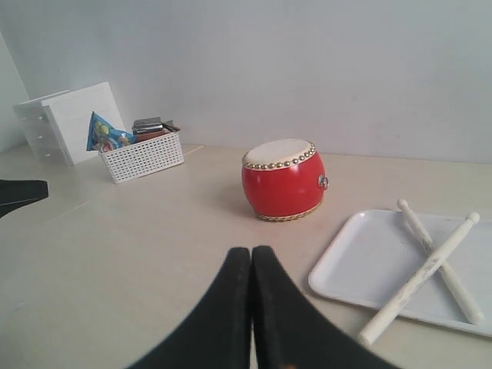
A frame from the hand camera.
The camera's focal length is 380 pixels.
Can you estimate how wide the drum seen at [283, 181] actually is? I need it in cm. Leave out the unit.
13

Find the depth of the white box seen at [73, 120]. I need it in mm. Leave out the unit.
1321

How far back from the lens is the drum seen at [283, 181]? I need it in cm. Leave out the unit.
58

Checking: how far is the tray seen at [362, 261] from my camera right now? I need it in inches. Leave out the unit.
19

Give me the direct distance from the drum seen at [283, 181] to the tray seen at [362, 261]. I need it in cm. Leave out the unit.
17

